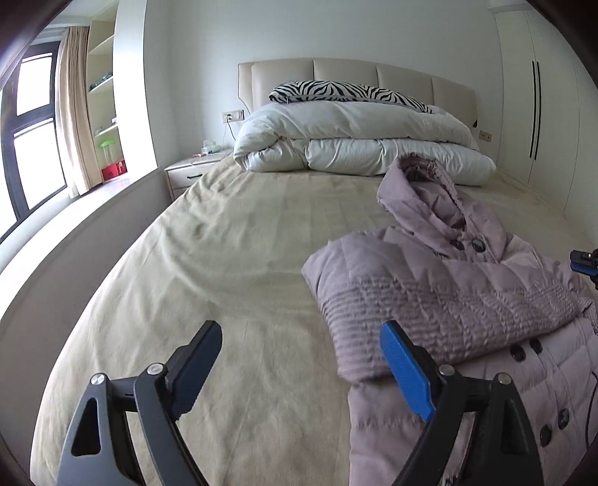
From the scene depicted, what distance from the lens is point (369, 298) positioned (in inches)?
8.06

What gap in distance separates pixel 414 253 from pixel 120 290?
43.0 centimetres

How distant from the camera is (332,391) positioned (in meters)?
0.17

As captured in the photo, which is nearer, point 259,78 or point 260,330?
point 260,330

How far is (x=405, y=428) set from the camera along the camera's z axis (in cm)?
11.4

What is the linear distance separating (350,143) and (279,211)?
0.39m

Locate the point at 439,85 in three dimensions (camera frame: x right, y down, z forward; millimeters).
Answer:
(1065, -1319, 1117)

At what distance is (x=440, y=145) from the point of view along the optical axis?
620 millimetres

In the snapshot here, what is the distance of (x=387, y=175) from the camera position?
17.54 inches

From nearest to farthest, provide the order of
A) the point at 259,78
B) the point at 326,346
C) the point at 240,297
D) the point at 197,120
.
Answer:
1. the point at 326,346
2. the point at 240,297
3. the point at 259,78
4. the point at 197,120

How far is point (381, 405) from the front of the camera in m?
0.13

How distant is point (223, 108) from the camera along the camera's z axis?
1400mm

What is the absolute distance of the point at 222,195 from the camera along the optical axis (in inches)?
22.14

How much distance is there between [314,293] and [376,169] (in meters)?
0.59

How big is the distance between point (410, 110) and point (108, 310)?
0.95 metres

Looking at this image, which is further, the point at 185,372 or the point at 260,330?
the point at 260,330

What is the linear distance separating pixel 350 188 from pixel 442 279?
1.336 ft

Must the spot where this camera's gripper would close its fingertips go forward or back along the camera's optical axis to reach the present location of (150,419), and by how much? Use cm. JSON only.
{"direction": "back", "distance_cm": 8.7}

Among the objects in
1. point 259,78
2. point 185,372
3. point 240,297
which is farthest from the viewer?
point 259,78

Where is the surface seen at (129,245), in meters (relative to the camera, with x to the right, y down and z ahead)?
(-0.970, -0.079, 1.039)

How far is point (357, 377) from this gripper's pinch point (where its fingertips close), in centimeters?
7.2

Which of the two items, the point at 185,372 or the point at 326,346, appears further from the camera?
the point at 326,346

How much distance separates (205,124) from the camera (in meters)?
1.47

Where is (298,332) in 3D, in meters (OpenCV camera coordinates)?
(-0.002, 0.077, 0.231)

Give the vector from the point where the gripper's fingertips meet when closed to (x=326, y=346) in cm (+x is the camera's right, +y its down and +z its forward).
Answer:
(2.7, 5.2, 8.4)

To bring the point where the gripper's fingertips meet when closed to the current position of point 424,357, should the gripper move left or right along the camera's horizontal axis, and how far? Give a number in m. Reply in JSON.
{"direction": "right", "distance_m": 0.051}

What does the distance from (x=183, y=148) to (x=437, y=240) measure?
195.7cm
